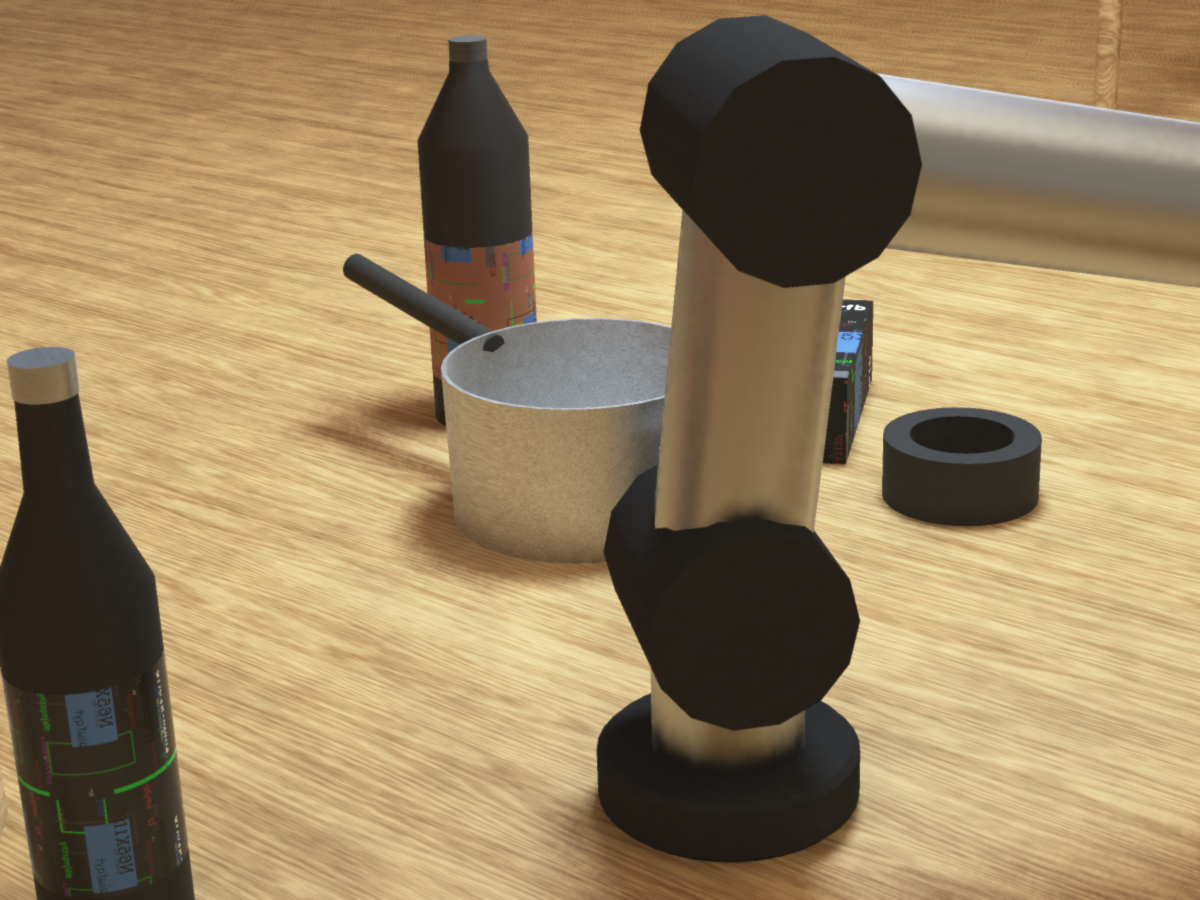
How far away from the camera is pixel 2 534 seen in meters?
1.49

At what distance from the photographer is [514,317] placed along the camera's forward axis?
1624mm

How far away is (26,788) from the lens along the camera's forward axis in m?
0.96

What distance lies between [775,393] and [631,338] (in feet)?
1.82

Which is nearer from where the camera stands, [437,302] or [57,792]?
[57,792]

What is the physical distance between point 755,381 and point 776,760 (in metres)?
0.21

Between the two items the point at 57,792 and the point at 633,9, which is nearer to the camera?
the point at 57,792

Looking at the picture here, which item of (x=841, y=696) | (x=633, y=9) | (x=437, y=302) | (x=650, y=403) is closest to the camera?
(x=841, y=696)

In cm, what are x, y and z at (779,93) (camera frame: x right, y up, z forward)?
(8.1, 16.2, 91.9)

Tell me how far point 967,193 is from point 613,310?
979 mm

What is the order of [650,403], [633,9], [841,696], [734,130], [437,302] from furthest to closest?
[633,9] > [437,302] > [650,403] > [841,696] > [734,130]

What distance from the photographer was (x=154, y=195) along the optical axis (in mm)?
2419

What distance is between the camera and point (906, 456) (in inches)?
57.01

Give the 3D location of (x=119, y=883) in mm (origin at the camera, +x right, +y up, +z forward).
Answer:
(-230, -208, 972)

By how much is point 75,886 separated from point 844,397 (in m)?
0.76

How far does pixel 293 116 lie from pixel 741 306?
6.372 ft

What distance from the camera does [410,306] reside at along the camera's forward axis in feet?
5.14

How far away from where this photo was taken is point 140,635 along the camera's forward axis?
37.12 inches

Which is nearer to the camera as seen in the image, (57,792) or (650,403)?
(57,792)

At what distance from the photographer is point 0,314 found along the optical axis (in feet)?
6.54

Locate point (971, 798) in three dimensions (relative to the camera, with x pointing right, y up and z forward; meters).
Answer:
(0.203, -0.190, 1.105)

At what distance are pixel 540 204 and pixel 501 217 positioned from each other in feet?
2.43

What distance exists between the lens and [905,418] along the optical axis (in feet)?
4.96
